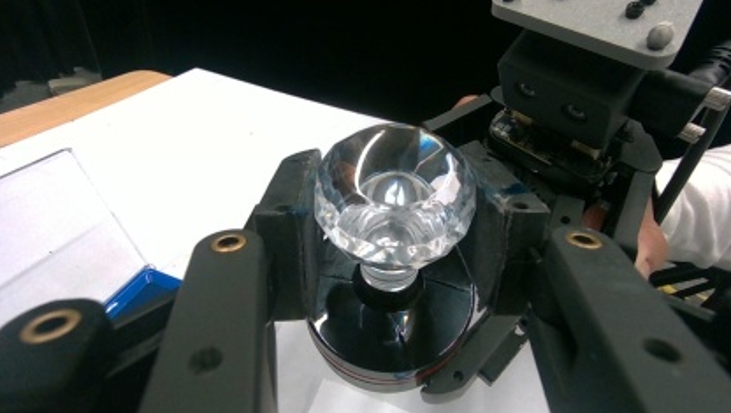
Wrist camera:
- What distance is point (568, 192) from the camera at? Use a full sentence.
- The depth of point (568, 192) is 6 inches.
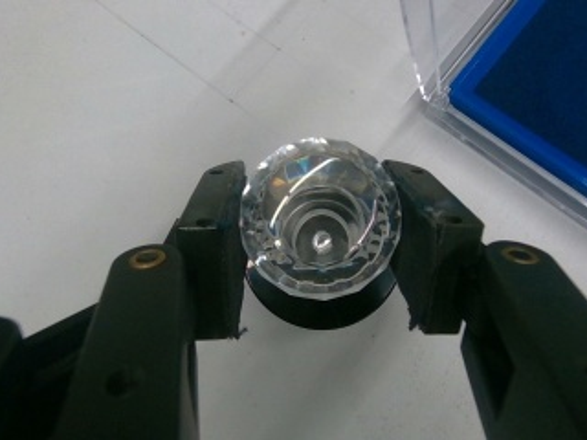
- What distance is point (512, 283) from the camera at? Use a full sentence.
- The depth of point (512, 283) is 3 inches.
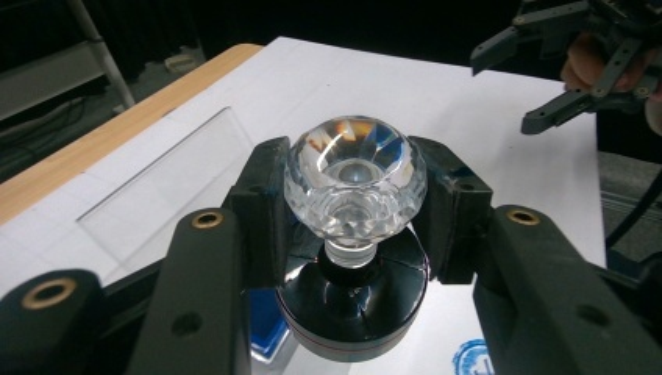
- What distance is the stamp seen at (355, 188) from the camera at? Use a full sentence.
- The depth of the stamp seen at (355, 188) is 3 inches.
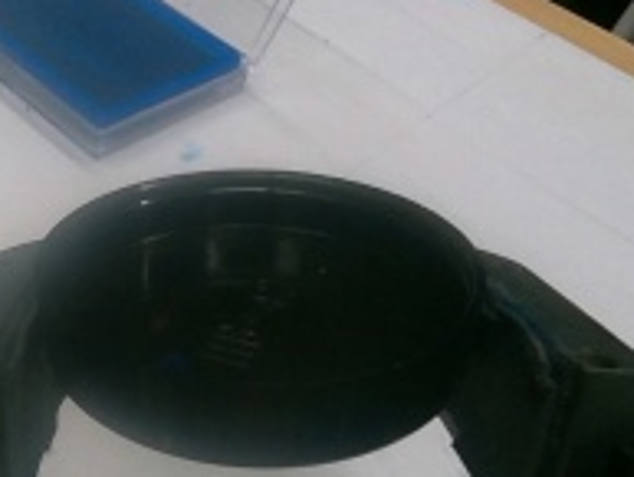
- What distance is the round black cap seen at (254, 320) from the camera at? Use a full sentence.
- The depth of the round black cap seen at (254, 320) is 4 inches.
